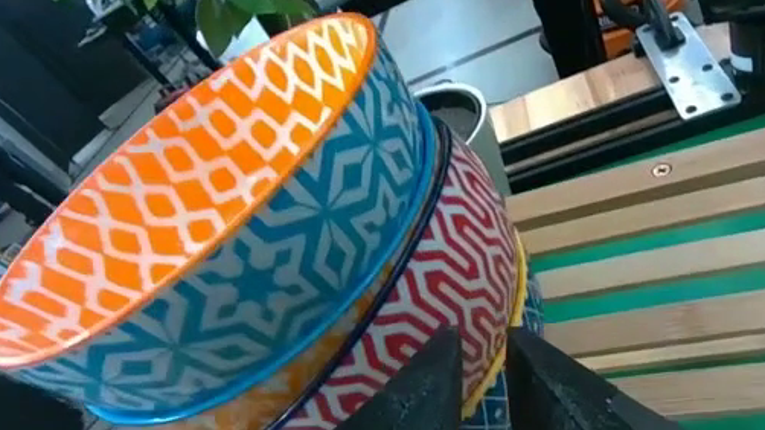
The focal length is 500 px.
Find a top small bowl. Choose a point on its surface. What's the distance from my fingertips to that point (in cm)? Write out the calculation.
Where the fingertips would meet: at (484, 347), depth ≈ 11.0 cm
Top small bowl: at (243, 256), depth ≈ 8.6 cm
Ahead = object depth - fingertip depth = 8.6 - 11.0 = -2.4 cm
Right of the fingertips ≈ -4.4 cm
Down from the fingertips ≈ -2.0 cm
Distance = √(ahead² + right² + down²) = √((-2.4)² + (-4.4)² + (-2.0)²) = 5.4 cm
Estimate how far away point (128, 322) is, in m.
0.08
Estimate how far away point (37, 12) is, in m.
4.00
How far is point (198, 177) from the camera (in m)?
0.17
